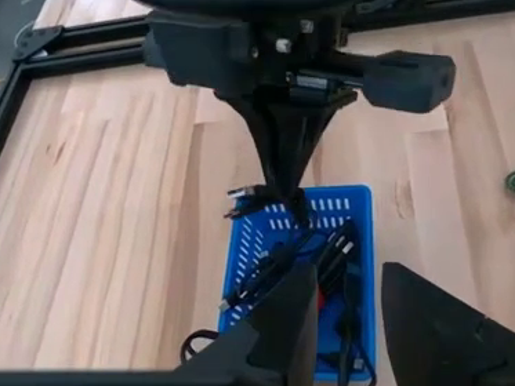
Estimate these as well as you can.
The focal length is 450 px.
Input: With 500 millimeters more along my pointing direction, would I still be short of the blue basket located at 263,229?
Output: no
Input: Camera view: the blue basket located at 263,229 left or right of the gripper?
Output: left
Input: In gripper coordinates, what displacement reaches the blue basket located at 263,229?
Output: left 56 millimeters, down 103 millimeters and forward 283 millimeters
